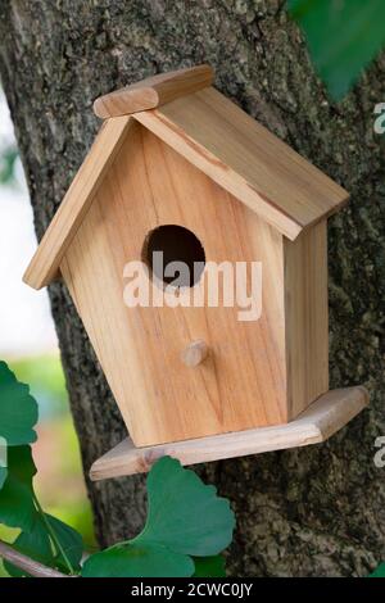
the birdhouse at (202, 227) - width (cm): 16.9
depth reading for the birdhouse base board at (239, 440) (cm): 85.6
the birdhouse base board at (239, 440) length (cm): 16.2
